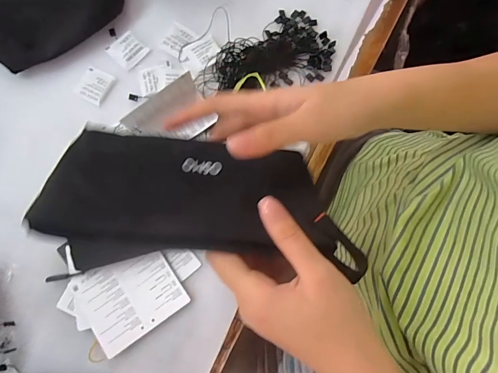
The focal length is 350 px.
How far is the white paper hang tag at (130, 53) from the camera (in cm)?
42.2
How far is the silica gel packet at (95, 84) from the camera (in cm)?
41.5
